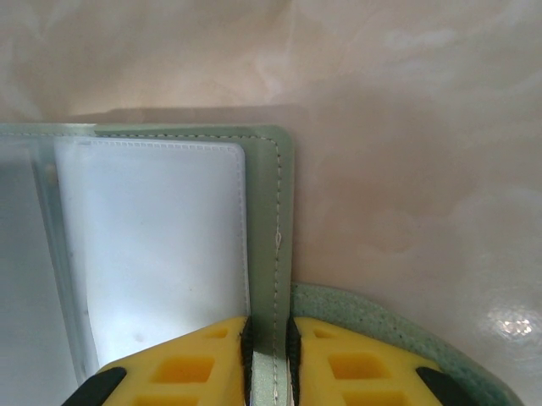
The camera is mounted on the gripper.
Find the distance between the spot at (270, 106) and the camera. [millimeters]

Its depth is about 82 mm.

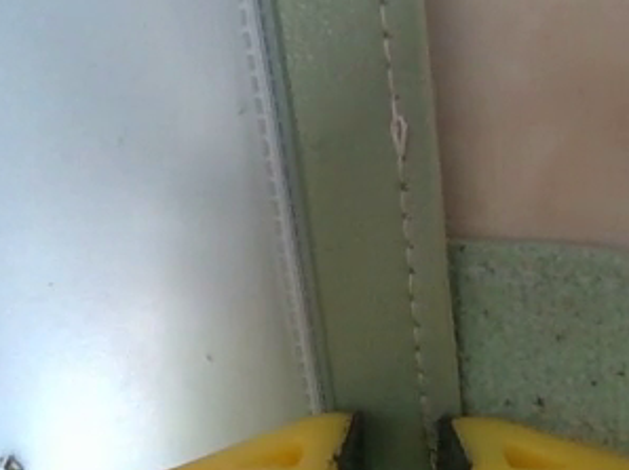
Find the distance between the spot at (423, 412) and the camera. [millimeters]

Its depth is about 87 mm.

